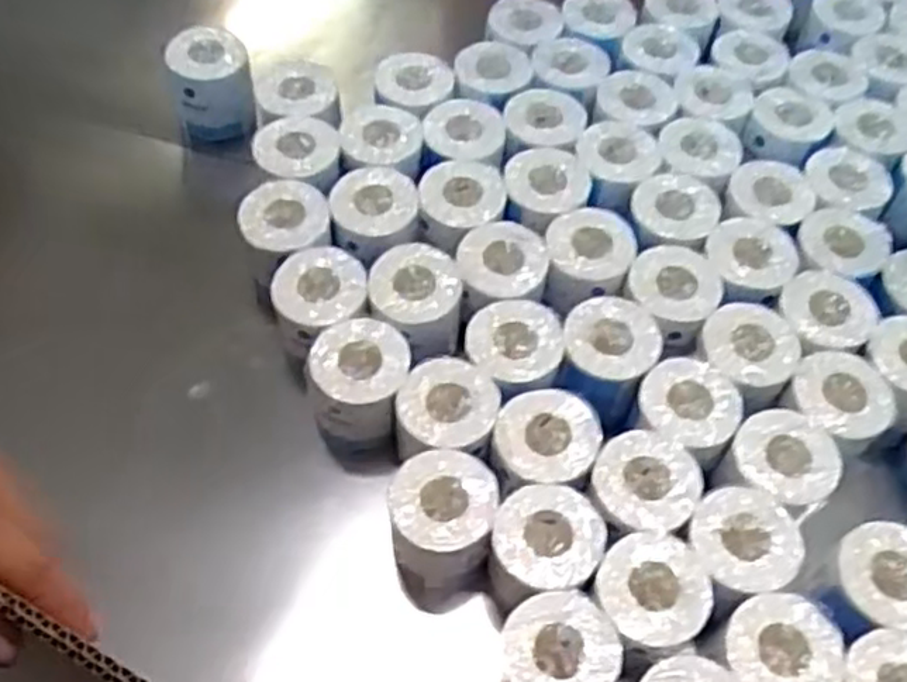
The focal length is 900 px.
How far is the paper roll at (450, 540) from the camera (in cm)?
84.5
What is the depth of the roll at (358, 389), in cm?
90.9
